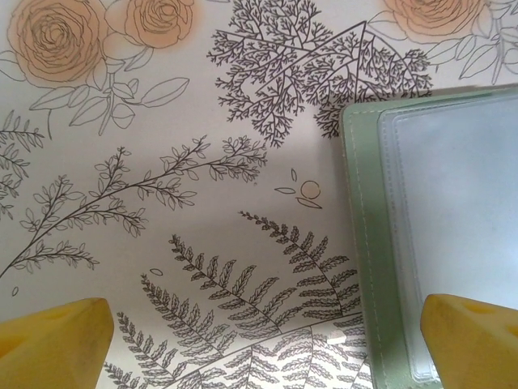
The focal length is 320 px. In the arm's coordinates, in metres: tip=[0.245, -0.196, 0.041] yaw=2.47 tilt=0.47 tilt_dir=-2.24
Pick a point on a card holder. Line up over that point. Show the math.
Card holder: at (437, 235)
Going straight down, the gripper lands at: (267, 285)
Offset right in the image ≈ 0.063 m
Offset up in the image ≈ 0.018 m
Image right, in the arm's axes = (cos(yaw), sin(yaw)) = (cos(2.47), sin(2.47)) = (-0.783, 0.622)
Image up, in the arm's axes = (-sin(yaw), cos(yaw)) = (-0.622, -0.783)
Move = offset right × image right + offset up × image up = 0.063 × (-0.783, 0.622) + 0.018 × (-0.622, -0.783) = (-0.061, 0.025) m
Goal = tip + move = (0.245, -0.196) + (-0.061, 0.025) = (0.184, -0.171) m
Distance to move = √((-0.061)² + 0.025²) = 0.066 m
Lined up already (within 0.02 m)? 0.066 ≥ 0.02, so no
